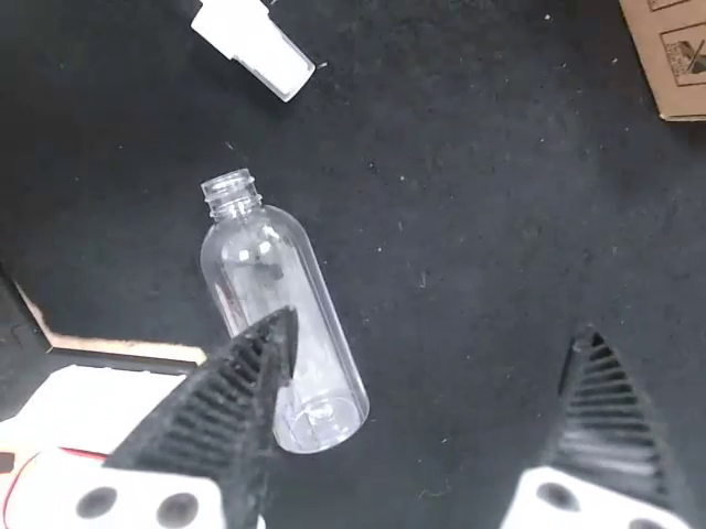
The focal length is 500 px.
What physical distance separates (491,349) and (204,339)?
0.130m

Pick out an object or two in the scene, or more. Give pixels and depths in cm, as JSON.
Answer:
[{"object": "uncapped bottle", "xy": [264, 259], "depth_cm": 18.0}]

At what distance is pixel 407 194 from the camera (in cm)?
21.1

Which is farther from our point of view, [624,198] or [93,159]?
[624,198]

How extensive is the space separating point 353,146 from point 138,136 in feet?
0.271

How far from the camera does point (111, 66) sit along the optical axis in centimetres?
18.3

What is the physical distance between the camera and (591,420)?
91 millimetres

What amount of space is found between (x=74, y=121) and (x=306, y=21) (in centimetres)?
9.4

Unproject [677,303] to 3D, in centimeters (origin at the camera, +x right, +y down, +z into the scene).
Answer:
(16.2, 2.1, 24.6)

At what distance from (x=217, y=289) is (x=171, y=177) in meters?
0.048

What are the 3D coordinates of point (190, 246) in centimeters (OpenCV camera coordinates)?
(-6.3, -0.5, 20.1)

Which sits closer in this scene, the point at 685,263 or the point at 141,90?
the point at 141,90

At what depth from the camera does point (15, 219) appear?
18.9cm

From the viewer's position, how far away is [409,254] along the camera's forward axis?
217 mm

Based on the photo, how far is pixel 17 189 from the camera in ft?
0.612

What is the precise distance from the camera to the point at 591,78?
214mm

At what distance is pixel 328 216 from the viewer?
0.681 feet

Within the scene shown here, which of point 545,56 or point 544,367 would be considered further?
point 544,367
